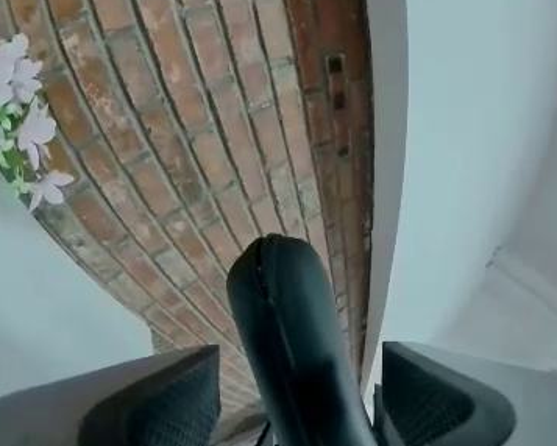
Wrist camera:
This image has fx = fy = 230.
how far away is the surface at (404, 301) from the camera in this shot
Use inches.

34.0 in

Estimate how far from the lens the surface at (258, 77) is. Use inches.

14.7 in

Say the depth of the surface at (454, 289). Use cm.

125.4 cm

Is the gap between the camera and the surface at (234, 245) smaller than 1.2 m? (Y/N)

Y

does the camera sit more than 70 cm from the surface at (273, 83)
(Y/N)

N

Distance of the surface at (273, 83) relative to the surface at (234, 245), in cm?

34.7 cm

